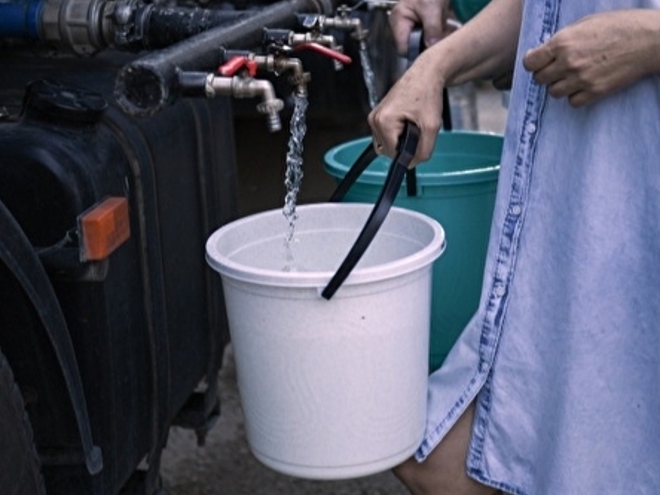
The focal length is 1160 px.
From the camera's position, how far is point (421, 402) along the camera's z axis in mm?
1633

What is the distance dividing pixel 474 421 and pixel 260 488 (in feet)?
3.64

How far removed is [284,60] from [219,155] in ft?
1.98

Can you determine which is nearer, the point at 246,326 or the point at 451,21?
the point at 246,326

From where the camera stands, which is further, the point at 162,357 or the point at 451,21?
the point at 451,21

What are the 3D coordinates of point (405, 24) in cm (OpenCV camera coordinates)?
(13, -40, 205)

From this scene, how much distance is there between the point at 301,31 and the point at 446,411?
655mm

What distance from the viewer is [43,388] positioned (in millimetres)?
1552

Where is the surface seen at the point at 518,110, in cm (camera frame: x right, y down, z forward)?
(26, -19, 161)

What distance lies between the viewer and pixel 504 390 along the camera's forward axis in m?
1.66

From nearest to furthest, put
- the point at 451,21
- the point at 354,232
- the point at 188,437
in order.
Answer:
the point at 354,232
the point at 451,21
the point at 188,437

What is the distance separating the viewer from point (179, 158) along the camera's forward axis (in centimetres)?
187

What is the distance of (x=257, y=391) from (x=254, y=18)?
557mm

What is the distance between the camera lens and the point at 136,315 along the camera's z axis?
1683mm

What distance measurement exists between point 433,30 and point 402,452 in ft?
2.62

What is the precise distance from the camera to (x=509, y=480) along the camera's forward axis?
5.54 feet

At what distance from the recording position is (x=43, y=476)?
1629 mm

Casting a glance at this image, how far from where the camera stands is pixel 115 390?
5.35 ft

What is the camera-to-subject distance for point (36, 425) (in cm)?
159

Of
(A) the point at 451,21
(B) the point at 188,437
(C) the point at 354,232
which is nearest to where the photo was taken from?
(C) the point at 354,232

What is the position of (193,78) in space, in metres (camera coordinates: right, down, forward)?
(-0.15, -0.19, 1.32)

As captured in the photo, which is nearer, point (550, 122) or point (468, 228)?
point (550, 122)

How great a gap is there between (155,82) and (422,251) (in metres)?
0.42
